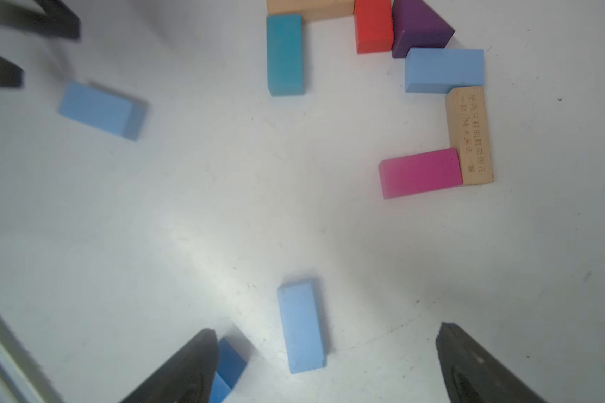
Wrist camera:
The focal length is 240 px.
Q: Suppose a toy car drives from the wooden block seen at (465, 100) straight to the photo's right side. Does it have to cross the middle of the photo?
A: no
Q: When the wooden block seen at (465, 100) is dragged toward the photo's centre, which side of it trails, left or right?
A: right
